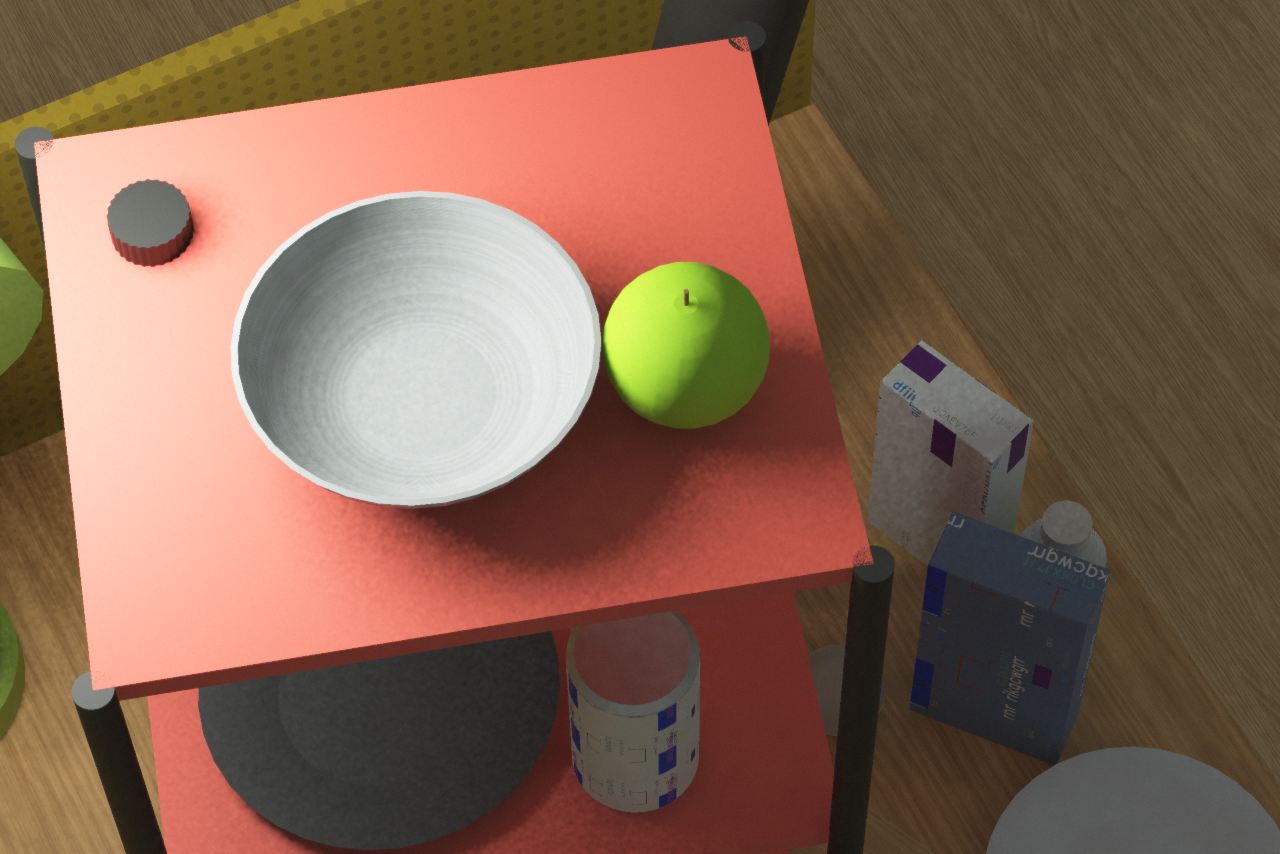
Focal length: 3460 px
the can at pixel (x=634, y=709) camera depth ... 1.69 m
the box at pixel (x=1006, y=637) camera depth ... 2.02 m
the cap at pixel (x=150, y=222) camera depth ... 1.62 m
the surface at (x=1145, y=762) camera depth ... 2.11 m
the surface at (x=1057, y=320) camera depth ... 3.05 m
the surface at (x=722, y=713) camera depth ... 1.82 m
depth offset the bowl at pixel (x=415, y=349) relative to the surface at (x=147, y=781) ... -0.54 m
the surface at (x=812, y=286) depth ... 2.32 m
